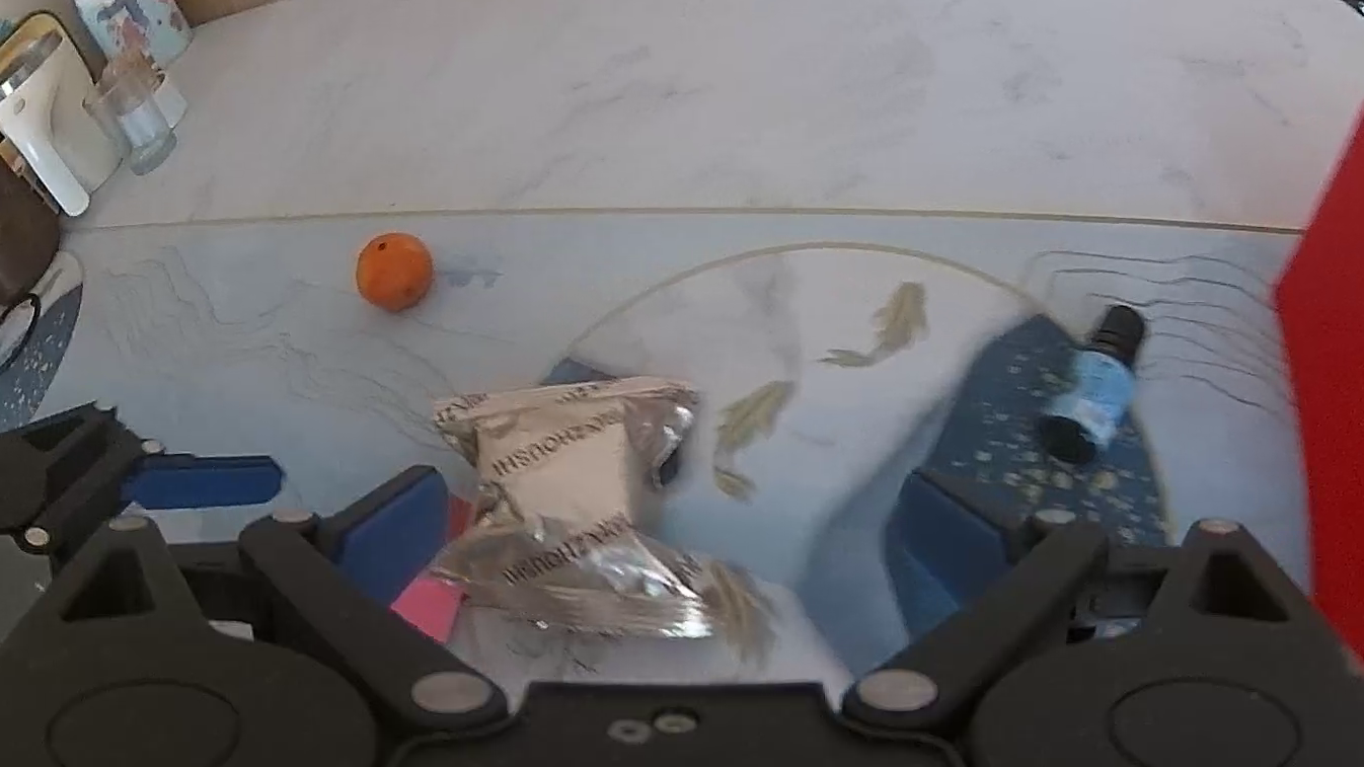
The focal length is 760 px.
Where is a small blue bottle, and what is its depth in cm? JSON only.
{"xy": [1078, 423], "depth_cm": 22.0}
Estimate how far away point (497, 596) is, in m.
0.221
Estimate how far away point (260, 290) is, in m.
0.371
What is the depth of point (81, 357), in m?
0.373
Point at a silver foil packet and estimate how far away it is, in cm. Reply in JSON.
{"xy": [566, 459], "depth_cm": 23.0}
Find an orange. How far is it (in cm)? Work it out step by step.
Location: (391, 267)
Edge pixels: (394, 233), (394, 311)
Size in pixels = 311 − 233 = 78 px
True size ≈ 3.6 cm
Depth = focal length × true size ÷ size in pixels = 760 × 3.6 ÷ 78 = 35.1 cm
